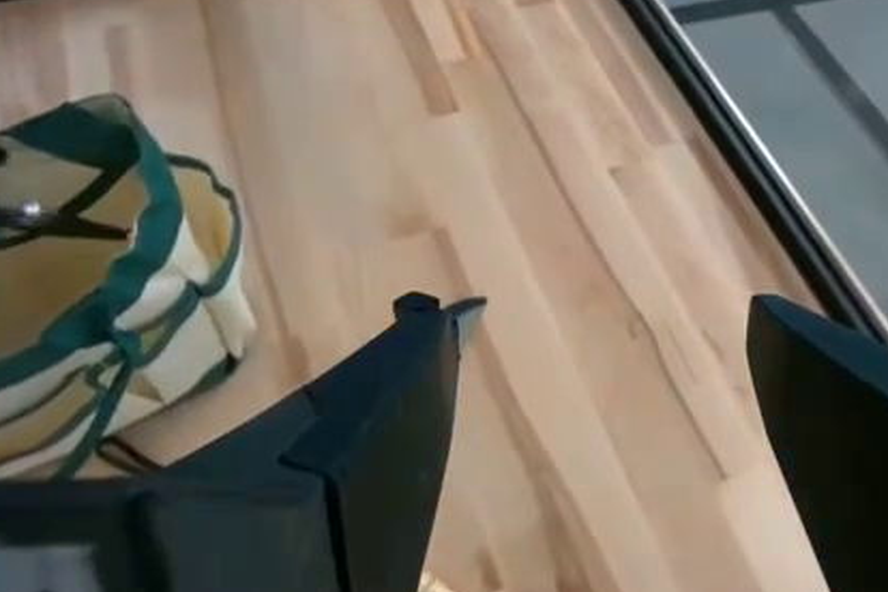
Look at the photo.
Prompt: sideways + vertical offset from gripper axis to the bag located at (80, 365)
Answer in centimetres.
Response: 19.5 centimetres left and 9.6 centimetres down

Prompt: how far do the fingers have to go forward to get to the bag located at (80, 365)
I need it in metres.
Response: 0.137 metres

